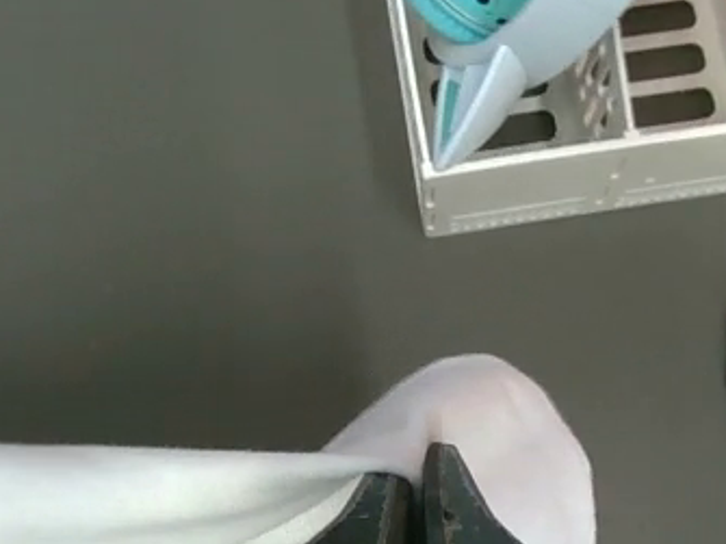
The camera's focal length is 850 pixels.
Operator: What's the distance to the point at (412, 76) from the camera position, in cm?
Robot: 34.2 cm
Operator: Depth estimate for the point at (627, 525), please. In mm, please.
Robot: 379 mm
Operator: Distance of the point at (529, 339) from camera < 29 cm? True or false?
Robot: false
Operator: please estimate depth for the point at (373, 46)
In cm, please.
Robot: 43.9 cm
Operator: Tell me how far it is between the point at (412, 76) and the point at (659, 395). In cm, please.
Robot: 18.7 cm
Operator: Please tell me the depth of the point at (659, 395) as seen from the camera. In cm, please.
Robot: 39.0 cm
